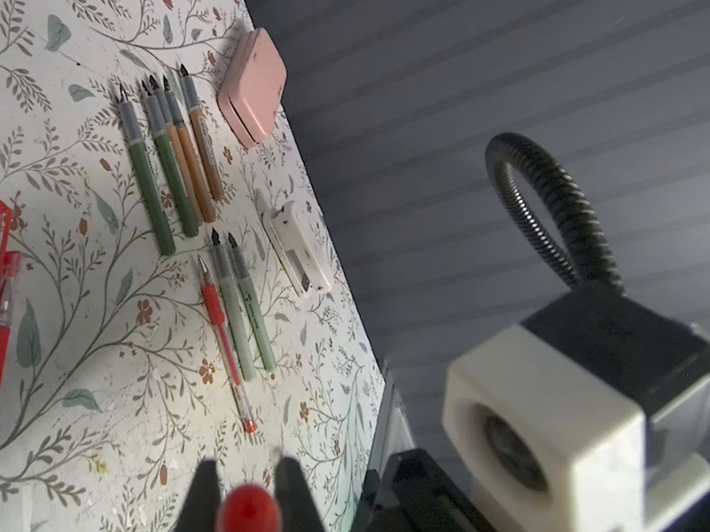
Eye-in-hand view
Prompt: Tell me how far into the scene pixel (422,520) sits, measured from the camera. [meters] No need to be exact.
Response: Its depth is about 0.16m.

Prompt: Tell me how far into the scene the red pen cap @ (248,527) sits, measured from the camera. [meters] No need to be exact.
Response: Its depth is about 0.07m.

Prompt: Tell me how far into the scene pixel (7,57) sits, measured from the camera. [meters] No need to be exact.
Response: Its depth is about 0.24m.

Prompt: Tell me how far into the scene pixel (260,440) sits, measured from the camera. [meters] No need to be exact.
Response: Its depth is about 0.42m.

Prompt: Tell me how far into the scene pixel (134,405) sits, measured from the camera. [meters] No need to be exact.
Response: Its depth is about 0.29m.

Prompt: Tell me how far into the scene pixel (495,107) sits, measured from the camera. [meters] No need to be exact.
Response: Its depth is about 0.68m.

